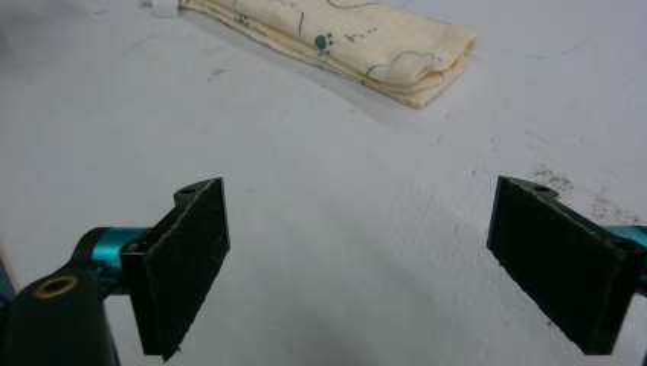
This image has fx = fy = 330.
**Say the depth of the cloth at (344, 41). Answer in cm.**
20.9 cm

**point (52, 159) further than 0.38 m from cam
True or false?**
False

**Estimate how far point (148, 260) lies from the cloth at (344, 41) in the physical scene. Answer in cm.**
18.5 cm

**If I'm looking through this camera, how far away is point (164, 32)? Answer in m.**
0.290 m

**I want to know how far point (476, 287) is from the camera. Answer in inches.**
5.3 in

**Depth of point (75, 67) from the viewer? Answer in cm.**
27.2 cm

